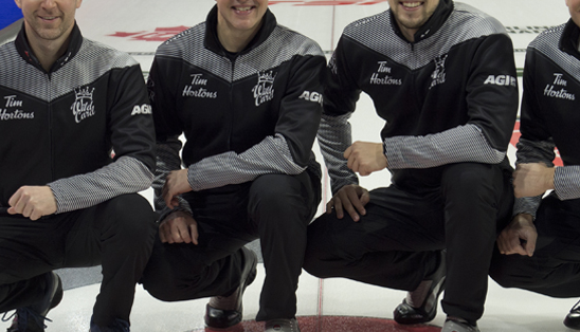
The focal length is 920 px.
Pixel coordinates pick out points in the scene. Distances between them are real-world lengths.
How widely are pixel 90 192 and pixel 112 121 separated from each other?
226 mm

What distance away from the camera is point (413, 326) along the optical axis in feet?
8.79

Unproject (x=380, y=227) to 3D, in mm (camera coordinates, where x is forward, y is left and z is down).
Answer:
(2574, -254, 174)

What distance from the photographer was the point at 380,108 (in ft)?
8.95

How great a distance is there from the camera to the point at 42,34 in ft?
8.19

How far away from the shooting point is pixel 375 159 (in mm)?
2500

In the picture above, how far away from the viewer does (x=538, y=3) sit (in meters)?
8.14

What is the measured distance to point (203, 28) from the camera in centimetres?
269

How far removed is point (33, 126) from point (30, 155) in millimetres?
83

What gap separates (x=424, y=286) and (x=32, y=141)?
1186 millimetres

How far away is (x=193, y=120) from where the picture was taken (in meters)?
2.64

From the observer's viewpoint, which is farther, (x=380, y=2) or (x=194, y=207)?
(x=380, y=2)

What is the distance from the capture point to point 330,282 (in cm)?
304

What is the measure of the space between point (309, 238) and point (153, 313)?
0.59 meters

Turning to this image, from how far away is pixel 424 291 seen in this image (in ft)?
8.78

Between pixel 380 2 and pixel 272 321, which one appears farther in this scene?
pixel 380 2

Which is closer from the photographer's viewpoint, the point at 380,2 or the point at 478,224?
the point at 478,224

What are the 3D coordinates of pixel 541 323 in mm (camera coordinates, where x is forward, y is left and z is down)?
(2678, -735, 460)

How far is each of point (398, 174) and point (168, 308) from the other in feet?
2.72

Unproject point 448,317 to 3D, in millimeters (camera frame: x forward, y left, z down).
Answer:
(2404, -415, 398)

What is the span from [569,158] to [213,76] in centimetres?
103
